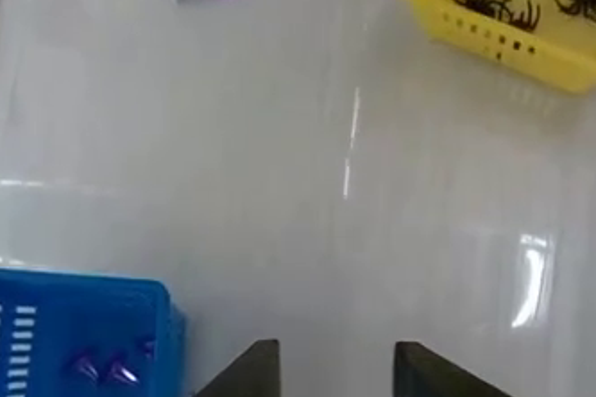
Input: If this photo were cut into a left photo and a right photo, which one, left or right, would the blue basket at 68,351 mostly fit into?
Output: left
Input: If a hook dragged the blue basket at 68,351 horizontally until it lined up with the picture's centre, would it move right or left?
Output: right
